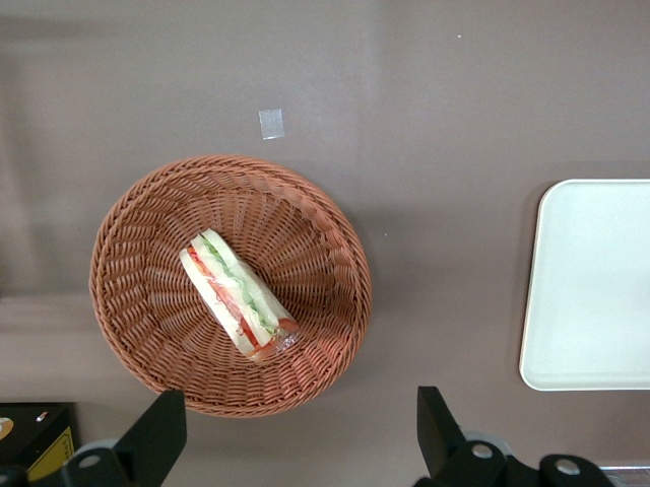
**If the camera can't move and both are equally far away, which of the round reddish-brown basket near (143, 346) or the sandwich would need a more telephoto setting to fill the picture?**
the sandwich

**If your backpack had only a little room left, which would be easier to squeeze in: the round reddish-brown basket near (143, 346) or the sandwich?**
the sandwich

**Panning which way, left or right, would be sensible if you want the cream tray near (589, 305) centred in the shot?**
right

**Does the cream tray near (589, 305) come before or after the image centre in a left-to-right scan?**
after

